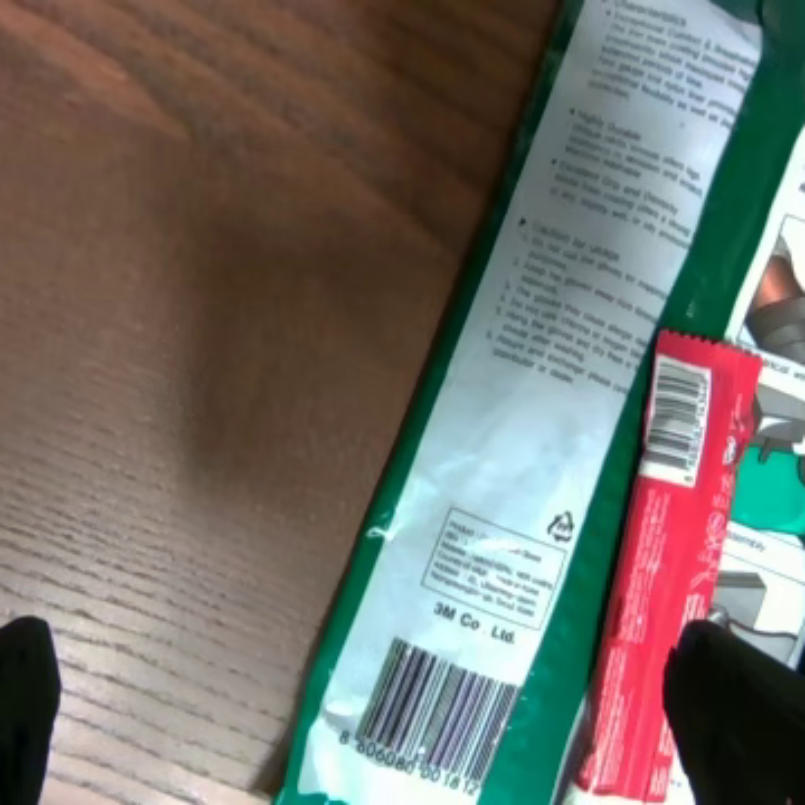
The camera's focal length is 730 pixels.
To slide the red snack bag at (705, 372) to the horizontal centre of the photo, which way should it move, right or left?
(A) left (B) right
(A)

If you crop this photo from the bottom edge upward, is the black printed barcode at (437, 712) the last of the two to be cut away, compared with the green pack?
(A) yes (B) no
(B)

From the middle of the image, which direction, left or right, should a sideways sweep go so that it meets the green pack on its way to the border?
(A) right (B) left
(A)

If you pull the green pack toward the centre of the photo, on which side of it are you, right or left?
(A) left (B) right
(A)

